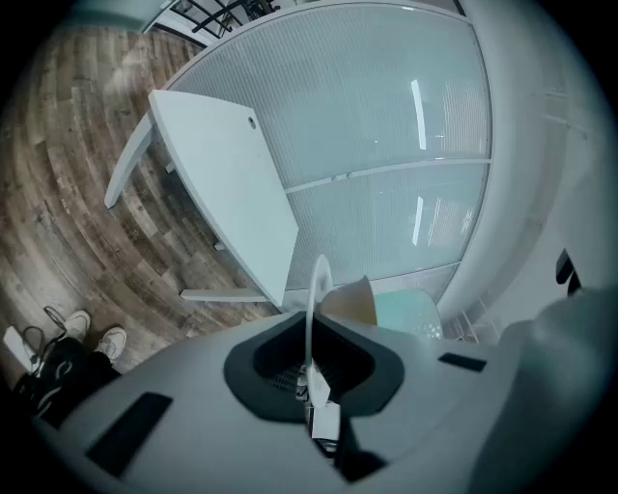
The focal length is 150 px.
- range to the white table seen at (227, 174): 39.4 centimeters
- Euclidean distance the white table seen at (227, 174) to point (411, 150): 102.3 centimeters
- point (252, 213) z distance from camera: 51.1 centimeters
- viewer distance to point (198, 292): 71.7 centimeters
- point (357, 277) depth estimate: 148.6 centimeters
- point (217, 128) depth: 34.5 centimeters
